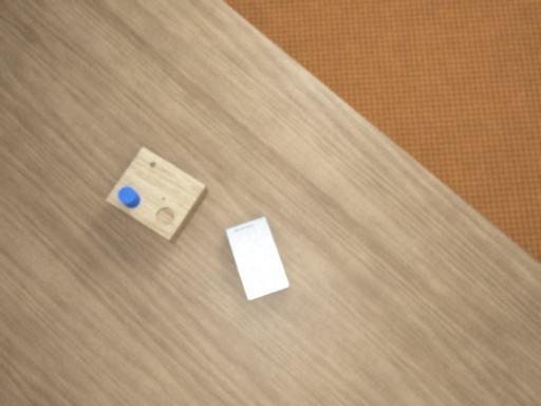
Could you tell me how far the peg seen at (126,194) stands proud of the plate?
3 cm
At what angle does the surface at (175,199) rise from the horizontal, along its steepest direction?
0°
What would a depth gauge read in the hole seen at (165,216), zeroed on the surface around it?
1 cm
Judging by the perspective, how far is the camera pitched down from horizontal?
78°
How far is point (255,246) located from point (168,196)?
14 cm
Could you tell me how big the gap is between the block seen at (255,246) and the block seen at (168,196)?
5 cm
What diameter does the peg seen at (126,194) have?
2 cm
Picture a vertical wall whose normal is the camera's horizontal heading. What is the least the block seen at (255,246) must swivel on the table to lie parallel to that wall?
71°
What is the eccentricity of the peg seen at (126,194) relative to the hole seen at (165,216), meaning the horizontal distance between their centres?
5 cm
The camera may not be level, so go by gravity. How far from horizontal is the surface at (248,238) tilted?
0°
